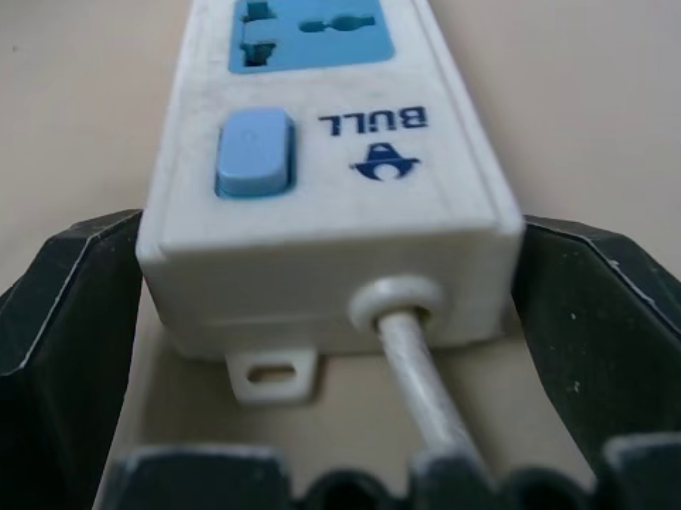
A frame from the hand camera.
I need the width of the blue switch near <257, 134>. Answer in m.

Approximately 0.011 metres.

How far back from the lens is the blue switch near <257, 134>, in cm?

Approximately 8.8 centimetres.

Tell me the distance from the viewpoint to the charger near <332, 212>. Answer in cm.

Approximately 7.9 centimetres.

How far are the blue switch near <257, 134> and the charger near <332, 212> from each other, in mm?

Approximately 18 millimetres.

